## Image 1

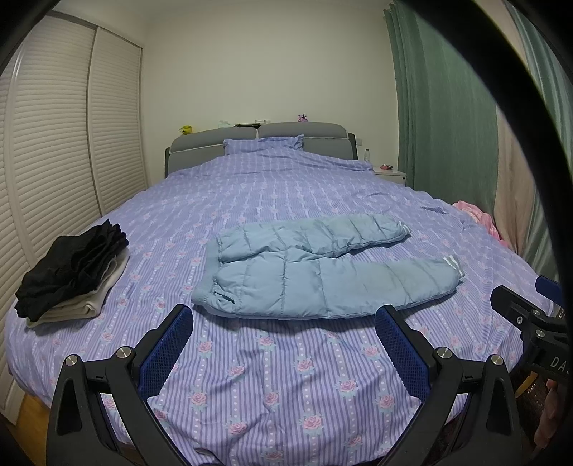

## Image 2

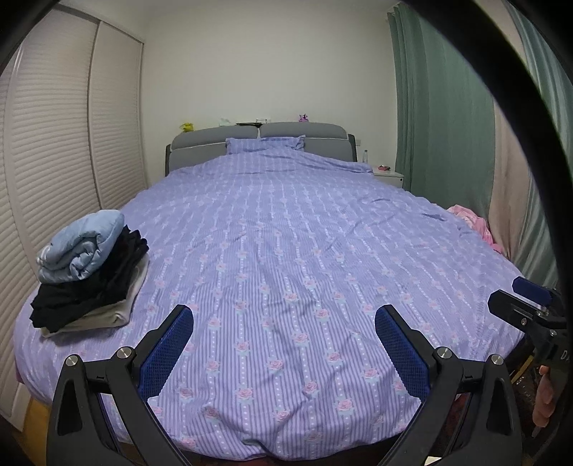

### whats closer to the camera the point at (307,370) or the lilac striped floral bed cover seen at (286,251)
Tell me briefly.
The point at (307,370), I think.

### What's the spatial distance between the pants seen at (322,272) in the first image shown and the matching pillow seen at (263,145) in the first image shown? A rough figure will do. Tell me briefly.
1.63m or so.

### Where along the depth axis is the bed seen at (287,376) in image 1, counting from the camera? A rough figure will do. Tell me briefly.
0.24m or so.

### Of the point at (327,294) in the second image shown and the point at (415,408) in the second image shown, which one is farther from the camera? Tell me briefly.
The point at (327,294) in the second image shown, I'd say.

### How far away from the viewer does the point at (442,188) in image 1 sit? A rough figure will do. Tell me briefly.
Approximately 1.41m.

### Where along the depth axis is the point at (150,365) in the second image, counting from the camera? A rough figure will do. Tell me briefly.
Somewhere near 0.06m.

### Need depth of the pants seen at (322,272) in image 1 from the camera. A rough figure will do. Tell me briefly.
The depth is 0.36m.

